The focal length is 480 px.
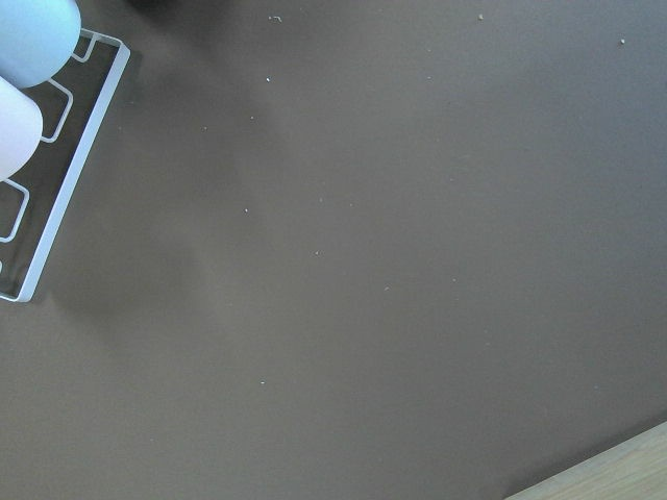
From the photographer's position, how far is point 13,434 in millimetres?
376

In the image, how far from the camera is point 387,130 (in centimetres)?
39.0

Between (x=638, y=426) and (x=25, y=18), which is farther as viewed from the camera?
(x=638, y=426)

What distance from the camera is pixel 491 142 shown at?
1.258 feet

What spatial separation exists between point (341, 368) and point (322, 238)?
0.101 meters

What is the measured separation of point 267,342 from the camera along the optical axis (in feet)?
1.225

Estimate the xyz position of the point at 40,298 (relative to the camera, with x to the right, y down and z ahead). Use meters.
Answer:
(-0.237, 0.037, 0.389)

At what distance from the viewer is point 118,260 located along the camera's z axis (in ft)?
1.278

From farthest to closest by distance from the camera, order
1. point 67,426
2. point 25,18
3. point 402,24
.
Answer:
point 402,24 → point 67,426 → point 25,18

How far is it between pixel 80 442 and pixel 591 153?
454mm

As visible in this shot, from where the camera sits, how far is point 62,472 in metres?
0.369

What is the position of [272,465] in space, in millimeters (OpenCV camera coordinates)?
(-46, 158, 360)

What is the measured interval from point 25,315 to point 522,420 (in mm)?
394

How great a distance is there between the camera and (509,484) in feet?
1.141

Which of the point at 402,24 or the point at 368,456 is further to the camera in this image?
the point at 402,24

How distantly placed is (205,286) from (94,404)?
0.408ft

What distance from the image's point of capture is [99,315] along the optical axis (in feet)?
1.262

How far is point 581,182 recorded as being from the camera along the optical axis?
1.229ft

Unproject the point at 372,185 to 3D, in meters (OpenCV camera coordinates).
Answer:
(0.031, -0.053, 0.385)

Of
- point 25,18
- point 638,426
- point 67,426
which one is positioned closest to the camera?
point 25,18

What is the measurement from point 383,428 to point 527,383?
11.2 centimetres

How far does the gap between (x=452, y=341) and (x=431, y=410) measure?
0.176 ft
